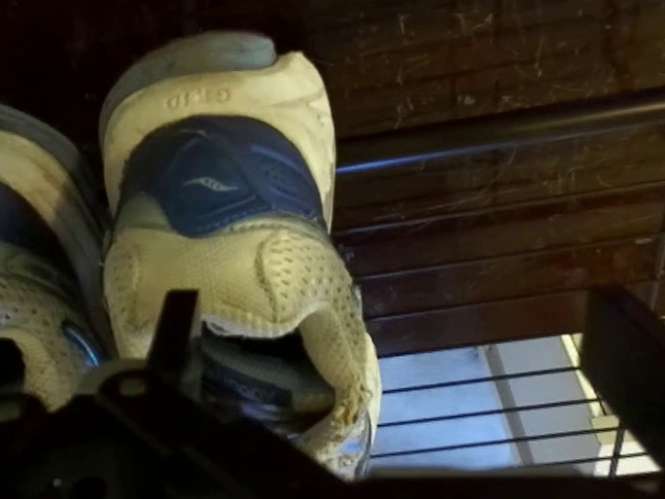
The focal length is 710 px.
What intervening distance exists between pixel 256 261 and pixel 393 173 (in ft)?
0.97

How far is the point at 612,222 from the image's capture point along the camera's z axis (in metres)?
0.53

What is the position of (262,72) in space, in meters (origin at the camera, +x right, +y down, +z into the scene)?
(-0.023, -0.059, 0.234)

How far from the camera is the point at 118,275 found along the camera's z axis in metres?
0.20

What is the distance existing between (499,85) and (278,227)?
11.11 inches

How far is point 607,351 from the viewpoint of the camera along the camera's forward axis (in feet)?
0.52

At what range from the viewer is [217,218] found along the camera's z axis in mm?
202

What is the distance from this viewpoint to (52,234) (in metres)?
0.25

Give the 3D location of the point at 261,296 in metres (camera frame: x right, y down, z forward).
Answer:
(-0.020, 0.013, 0.197)

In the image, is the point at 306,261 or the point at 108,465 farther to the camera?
the point at 306,261

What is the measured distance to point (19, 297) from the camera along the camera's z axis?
0.22 meters

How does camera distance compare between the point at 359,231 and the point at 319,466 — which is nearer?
the point at 319,466

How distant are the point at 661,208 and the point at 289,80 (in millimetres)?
376

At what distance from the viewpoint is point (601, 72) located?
0.44 meters

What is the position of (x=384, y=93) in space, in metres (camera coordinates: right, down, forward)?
(0.031, -0.096, 0.439)

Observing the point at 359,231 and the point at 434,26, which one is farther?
the point at 359,231

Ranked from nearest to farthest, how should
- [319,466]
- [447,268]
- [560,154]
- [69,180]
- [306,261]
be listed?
[319,466] < [306,261] < [69,180] < [560,154] < [447,268]

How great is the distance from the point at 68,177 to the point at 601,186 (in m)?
0.37

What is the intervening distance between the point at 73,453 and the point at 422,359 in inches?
20.52

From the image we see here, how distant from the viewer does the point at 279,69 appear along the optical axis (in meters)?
0.24

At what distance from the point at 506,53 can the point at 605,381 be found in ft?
1.01

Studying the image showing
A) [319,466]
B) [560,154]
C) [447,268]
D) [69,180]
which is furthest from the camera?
[447,268]

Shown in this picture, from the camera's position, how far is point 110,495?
114 mm
